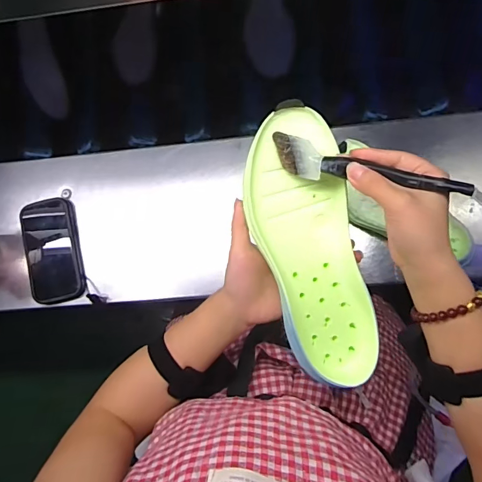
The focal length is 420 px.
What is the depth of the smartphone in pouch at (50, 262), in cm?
64.6
